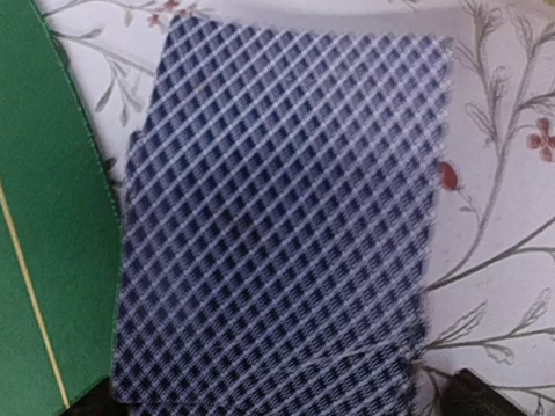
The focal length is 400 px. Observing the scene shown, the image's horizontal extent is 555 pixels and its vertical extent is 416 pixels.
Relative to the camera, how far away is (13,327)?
10.0 centimetres

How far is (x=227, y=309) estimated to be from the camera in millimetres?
76

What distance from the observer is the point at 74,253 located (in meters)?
0.10

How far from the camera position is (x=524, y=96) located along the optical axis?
9.0 centimetres

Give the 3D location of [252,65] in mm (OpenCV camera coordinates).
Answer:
(-5, -29, 78)

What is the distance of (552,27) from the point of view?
8.8 centimetres

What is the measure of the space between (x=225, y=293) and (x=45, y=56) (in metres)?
0.09

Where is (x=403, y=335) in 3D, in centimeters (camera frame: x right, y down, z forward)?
(2.6, 2.6, 7.6)

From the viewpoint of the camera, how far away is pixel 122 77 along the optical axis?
0.317 ft

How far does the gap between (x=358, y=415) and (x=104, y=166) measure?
3.40 inches

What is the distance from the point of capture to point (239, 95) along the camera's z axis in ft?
0.25

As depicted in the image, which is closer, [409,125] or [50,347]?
[409,125]

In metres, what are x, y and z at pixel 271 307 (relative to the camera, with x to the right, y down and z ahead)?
(-0.001, 0.019, 0.075)

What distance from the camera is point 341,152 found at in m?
0.07

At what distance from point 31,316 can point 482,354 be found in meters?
0.13

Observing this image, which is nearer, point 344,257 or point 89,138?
point 344,257

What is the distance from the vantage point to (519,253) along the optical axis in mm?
92

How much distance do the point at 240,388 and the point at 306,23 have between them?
0.09 metres

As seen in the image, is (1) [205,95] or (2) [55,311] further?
(2) [55,311]
